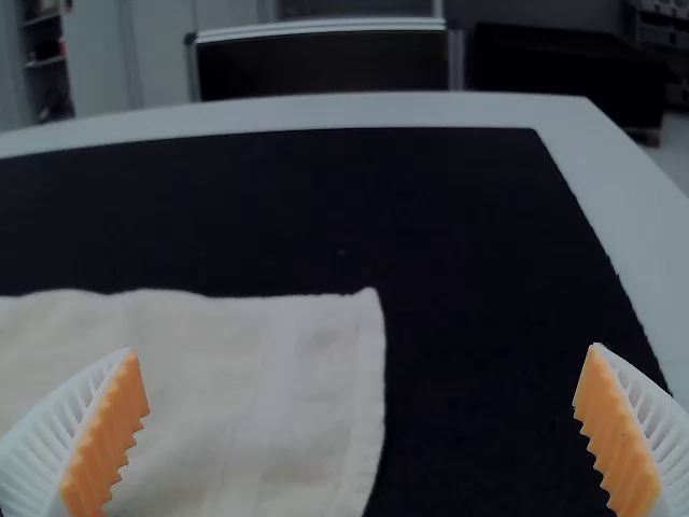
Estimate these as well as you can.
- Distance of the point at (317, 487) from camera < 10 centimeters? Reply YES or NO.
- NO.
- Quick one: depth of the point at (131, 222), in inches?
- 24.6 inches, roughly.
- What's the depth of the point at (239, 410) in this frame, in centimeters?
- It's roughly 36.7 centimeters from the lens.
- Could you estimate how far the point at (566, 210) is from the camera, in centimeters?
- 60.2 centimeters.
